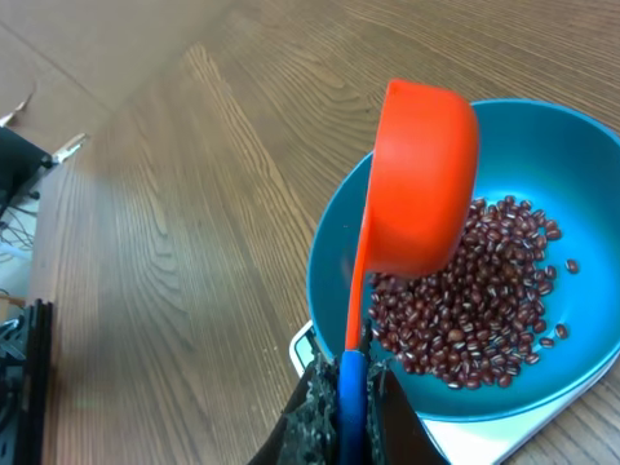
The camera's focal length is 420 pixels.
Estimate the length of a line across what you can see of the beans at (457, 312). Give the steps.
Real span ≈ 11.5 cm
Opposite edges: (443, 381), (480, 199)
Span in the image = √((480 - 443)² + (381 - 199)²) = 186 px
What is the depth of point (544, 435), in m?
0.229
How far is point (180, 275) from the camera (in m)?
0.461
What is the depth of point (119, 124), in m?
0.794
